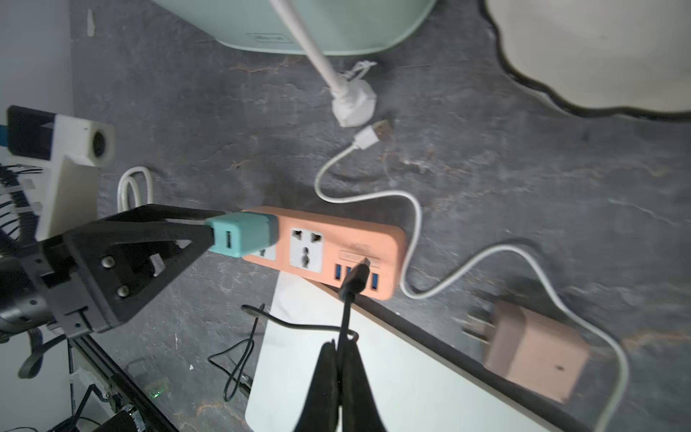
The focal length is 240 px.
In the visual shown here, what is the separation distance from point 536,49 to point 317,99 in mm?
157

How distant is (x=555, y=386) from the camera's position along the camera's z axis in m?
0.147

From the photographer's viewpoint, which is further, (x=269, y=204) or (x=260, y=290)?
(x=260, y=290)

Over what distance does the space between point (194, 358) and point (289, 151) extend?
32.6cm

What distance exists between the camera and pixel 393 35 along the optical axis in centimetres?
16.2

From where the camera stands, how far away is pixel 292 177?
24.4 cm

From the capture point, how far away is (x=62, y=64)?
0.436 metres

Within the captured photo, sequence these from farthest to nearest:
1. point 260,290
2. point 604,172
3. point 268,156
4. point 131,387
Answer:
point 131,387
point 260,290
point 268,156
point 604,172

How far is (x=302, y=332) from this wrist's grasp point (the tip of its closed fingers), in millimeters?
165

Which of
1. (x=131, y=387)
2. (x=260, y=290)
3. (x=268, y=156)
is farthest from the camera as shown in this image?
(x=131, y=387)

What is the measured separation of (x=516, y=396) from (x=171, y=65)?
18.76 inches

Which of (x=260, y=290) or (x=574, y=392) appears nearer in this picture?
(x=574, y=392)

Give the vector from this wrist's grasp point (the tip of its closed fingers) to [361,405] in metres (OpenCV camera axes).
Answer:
(0.005, -0.005, -0.033)

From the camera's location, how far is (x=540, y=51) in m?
0.130

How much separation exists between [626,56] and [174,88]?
0.413 m

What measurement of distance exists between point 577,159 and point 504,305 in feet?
0.323

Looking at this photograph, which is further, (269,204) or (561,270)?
(269,204)

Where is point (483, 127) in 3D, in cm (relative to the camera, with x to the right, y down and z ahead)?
(10.1, -5.7, 16.9)

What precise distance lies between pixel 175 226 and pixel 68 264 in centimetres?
6.9

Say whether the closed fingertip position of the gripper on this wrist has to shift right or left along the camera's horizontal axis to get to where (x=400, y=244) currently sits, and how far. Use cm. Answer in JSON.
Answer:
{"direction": "right", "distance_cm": 4.6}

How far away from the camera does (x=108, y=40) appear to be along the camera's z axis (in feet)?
1.185

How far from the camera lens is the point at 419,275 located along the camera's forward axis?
200 millimetres

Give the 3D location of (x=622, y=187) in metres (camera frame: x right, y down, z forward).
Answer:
(0.168, -0.015, 0.142)

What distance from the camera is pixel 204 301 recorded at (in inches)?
13.04

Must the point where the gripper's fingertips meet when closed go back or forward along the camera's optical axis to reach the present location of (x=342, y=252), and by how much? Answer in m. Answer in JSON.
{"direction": "forward", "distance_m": 0.099}

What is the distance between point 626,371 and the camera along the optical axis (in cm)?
15.2

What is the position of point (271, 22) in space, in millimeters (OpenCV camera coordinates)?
(-46, -122, 164)
